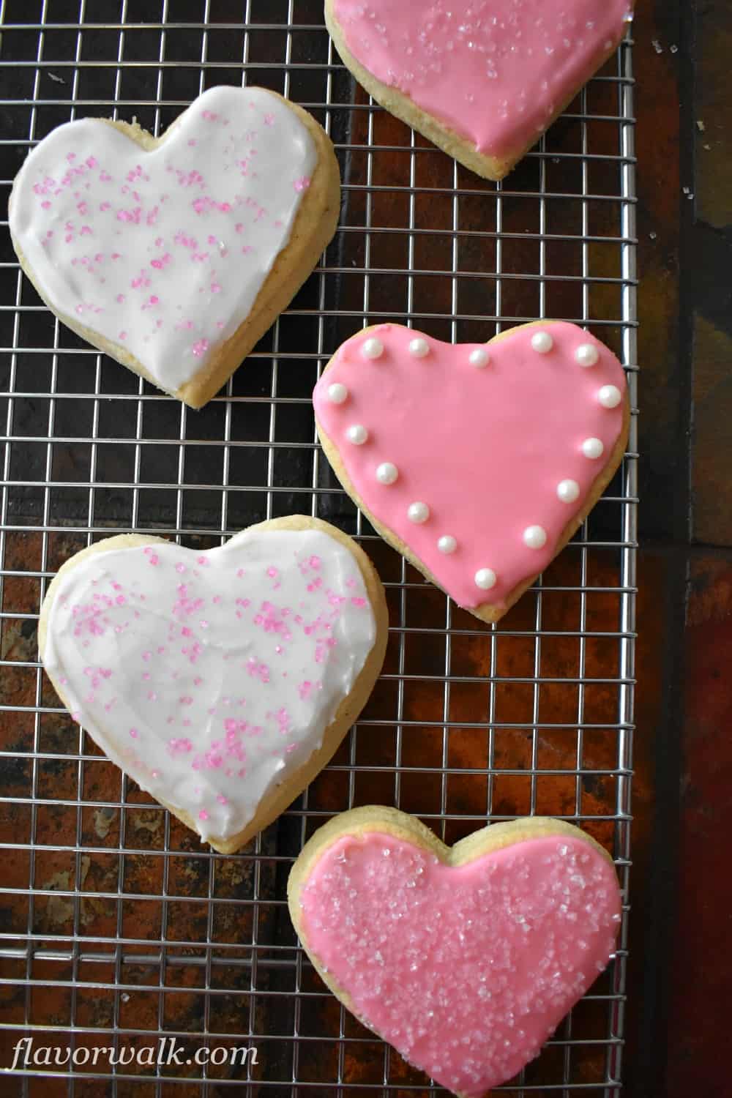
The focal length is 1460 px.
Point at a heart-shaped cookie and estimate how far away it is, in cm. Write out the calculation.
Location: (217, 663)
Edges: (52, 676), (384, 647)
Size in pixels = √((384 − 52)² + (676 − 647)²) = 333 px
Actual size ≈ 7.1 cm
Distance = focal length × actual size / size in pixels = 1460 × 7.1 / 333 = 31.1 cm
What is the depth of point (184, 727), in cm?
30.9
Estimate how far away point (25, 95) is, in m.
0.34
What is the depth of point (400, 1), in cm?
31.9
